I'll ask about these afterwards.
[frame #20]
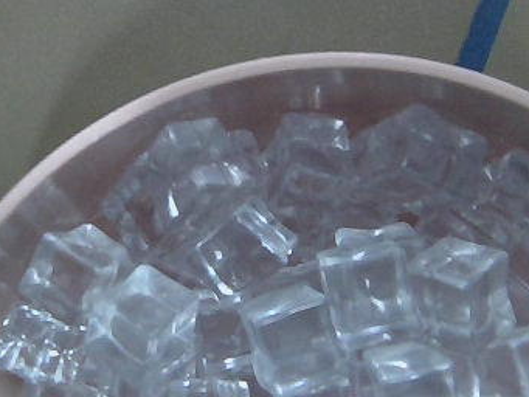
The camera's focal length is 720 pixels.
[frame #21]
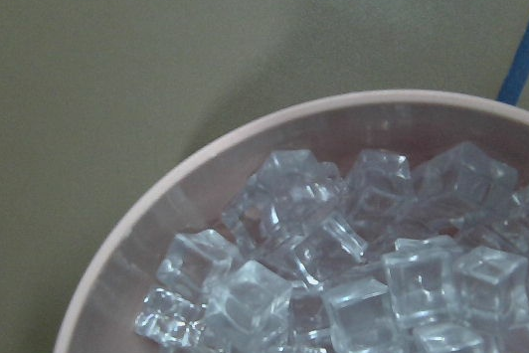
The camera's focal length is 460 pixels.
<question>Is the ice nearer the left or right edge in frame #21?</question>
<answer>right</answer>
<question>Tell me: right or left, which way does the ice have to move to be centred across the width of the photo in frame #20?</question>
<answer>right</answer>
